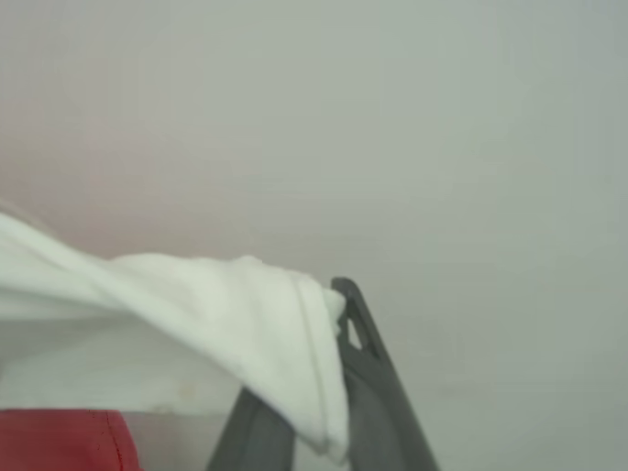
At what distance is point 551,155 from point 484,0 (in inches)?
3.36

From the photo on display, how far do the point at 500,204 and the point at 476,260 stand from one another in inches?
1.42

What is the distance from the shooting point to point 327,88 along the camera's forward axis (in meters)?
0.225

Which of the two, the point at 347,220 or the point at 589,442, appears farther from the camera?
the point at 589,442

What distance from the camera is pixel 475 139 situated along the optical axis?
0.234 metres

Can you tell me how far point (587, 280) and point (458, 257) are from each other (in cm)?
8.3

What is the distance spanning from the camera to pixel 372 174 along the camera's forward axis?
0.243 m

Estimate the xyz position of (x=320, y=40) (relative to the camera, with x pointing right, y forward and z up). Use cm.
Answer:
(0.3, 21.6, 9.1)

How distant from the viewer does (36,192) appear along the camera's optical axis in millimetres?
250

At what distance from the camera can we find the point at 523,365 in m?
0.299

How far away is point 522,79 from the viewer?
0.728 ft

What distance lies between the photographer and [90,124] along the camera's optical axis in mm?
234

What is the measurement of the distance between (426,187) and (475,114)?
0.044 meters

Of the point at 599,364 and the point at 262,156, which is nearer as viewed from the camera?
the point at 262,156

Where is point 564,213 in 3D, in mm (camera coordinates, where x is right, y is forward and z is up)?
(141, 251, 13)

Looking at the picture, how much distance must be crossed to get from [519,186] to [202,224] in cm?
17.8

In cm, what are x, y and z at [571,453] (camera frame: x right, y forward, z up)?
(20.5, 33.9, -17.3)

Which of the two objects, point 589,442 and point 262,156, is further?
point 589,442

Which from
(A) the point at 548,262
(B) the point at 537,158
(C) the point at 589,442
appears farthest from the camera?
(C) the point at 589,442

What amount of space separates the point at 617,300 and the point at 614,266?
0.087 ft

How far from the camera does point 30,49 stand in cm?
21.9

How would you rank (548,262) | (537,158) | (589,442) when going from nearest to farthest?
(537,158) < (548,262) < (589,442)

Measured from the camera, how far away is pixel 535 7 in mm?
209
